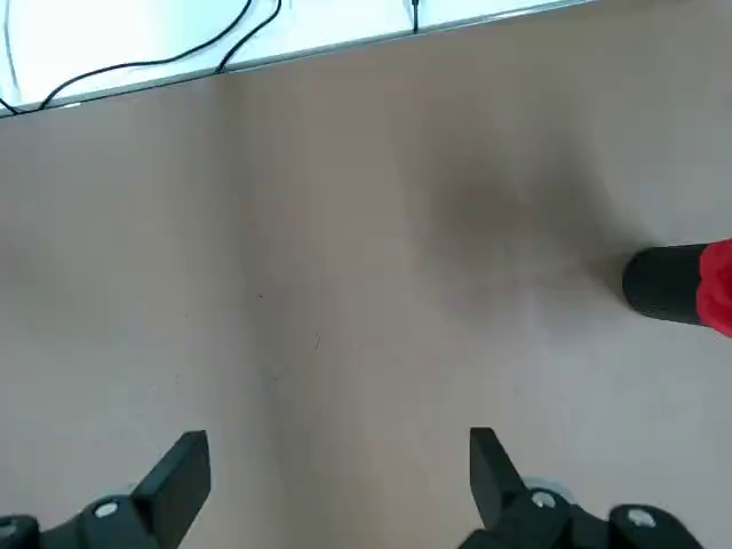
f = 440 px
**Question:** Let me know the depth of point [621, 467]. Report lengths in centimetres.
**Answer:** around 58.6 cm

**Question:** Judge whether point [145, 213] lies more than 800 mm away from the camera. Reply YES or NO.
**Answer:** NO

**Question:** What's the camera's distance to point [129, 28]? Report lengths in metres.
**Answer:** around 0.597 m

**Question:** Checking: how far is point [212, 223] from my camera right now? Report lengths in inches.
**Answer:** around 23.2 in

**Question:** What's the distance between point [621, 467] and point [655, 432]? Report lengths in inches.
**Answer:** around 2.6 in

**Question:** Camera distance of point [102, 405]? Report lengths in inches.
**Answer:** around 23.2 in

